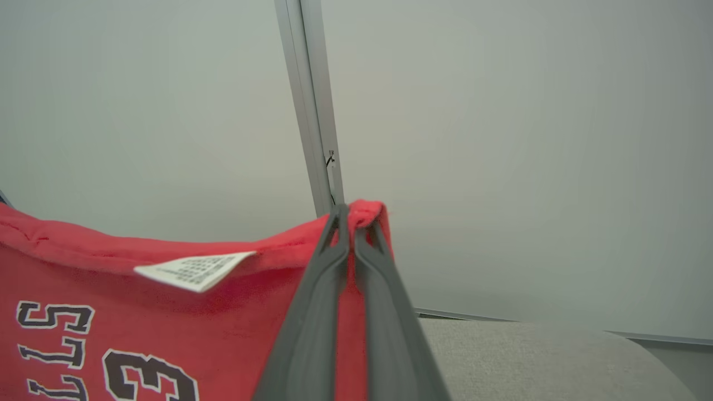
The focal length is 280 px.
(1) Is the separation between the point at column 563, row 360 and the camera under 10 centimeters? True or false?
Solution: false
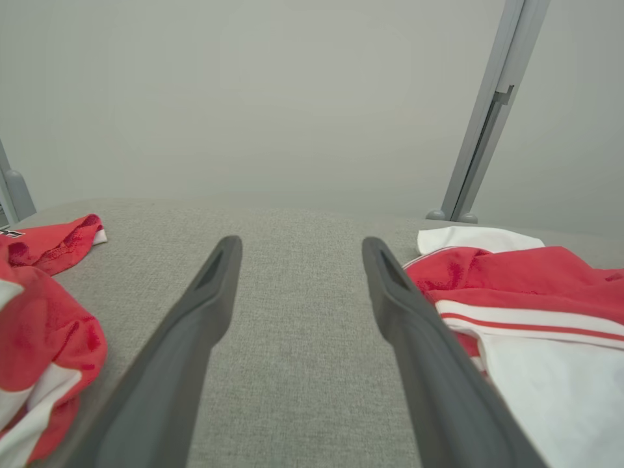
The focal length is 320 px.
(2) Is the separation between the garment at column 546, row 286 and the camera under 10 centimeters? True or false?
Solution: false
